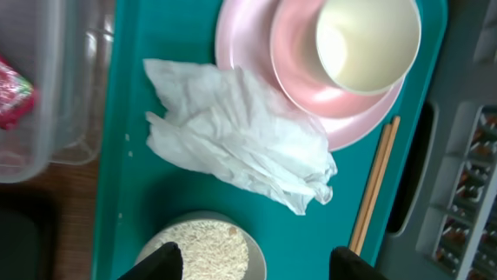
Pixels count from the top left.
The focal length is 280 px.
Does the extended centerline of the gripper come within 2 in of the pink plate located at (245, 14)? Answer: no
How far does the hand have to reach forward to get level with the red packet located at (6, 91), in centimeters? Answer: 14.2 cm
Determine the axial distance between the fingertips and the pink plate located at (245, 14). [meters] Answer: 0.211 m
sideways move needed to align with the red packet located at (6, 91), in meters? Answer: left 0.191 m
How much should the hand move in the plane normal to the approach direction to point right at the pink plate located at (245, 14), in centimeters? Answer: left 1.0 cm, up 7.6 cm
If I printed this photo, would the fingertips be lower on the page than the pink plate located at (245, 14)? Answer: yes
